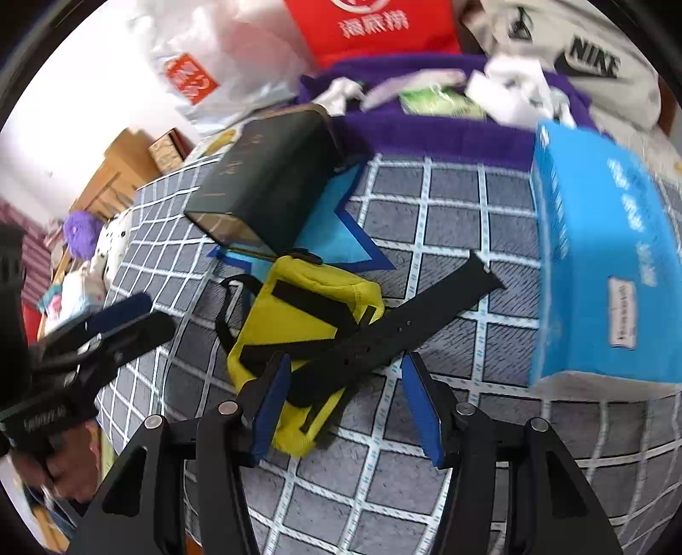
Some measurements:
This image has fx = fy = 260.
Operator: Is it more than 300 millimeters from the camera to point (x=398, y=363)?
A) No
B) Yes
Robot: A
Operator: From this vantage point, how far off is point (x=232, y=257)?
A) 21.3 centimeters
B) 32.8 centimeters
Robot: A
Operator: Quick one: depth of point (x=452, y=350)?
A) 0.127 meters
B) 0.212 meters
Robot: A
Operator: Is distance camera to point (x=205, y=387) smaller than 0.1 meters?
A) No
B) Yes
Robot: A
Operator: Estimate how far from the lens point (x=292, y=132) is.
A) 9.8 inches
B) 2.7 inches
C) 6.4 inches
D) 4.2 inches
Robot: C
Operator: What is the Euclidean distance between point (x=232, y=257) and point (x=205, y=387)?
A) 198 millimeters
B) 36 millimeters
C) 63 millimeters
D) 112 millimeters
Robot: D
